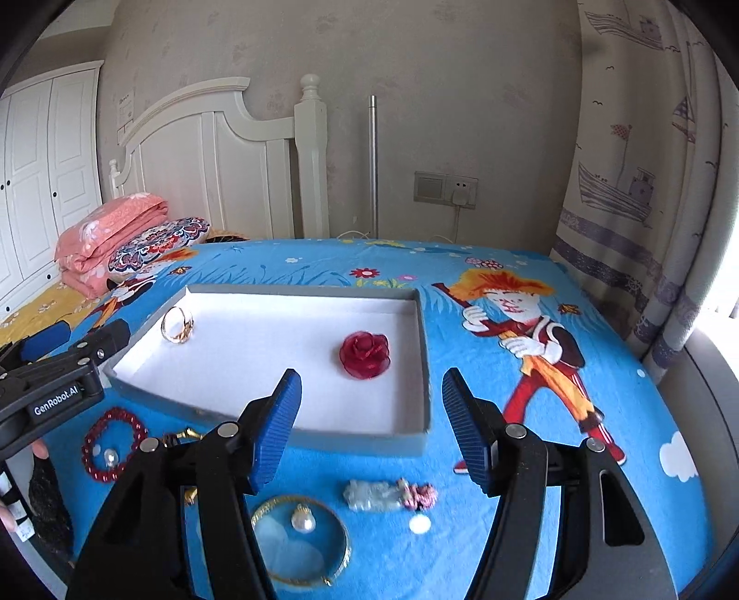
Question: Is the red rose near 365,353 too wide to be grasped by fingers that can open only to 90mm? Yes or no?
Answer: No.

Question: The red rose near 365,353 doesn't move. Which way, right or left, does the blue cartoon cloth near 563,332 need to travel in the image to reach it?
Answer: Left.

